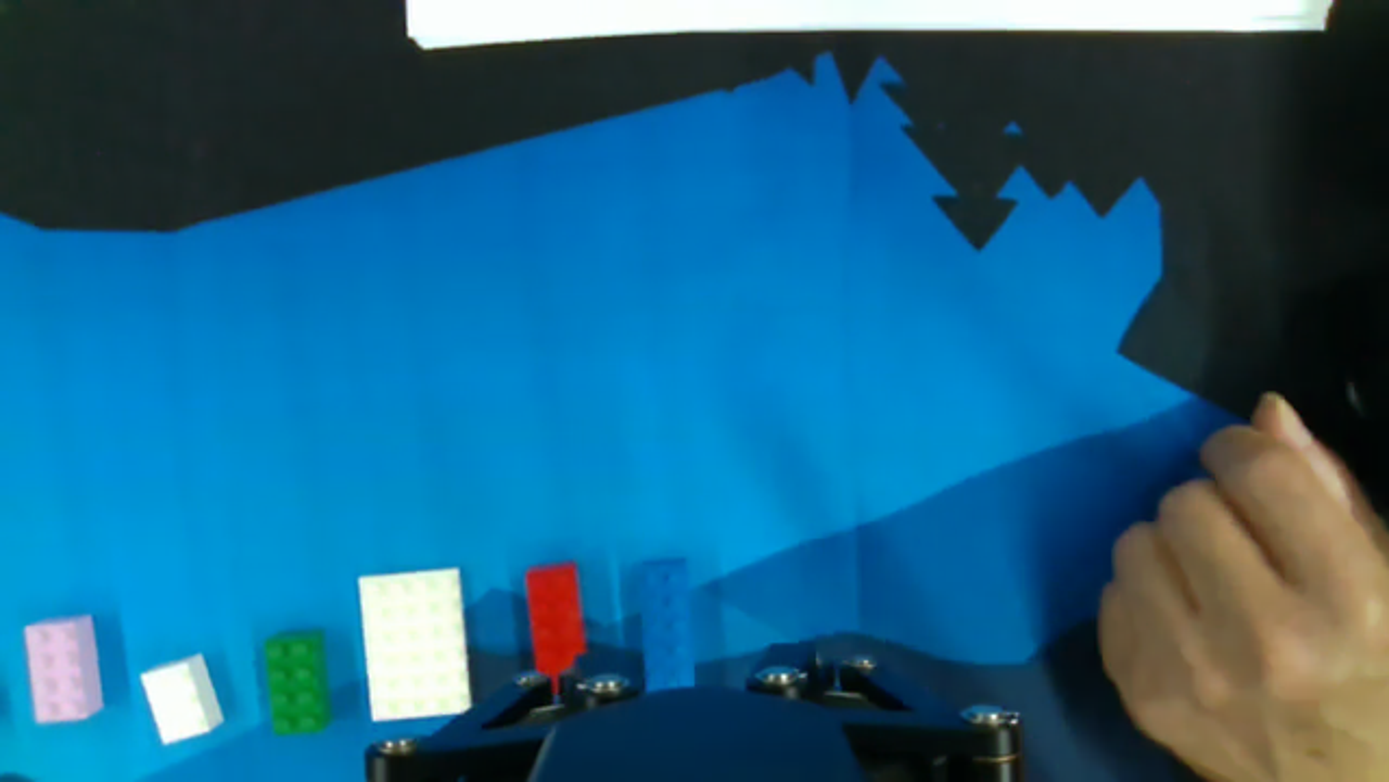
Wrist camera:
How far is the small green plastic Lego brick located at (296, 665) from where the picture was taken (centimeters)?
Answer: Depth: 31.8 cm.
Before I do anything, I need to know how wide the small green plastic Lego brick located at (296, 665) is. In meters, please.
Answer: Somewhere near 0.018 m.
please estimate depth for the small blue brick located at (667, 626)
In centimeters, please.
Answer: 32.0 cm from the camera.
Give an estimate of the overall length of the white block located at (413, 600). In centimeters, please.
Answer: About 4.7 cm.
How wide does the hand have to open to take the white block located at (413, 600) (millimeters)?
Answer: I'd put it at 34 mm.
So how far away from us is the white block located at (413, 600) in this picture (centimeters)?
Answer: Somewhere near 32.3 cm.
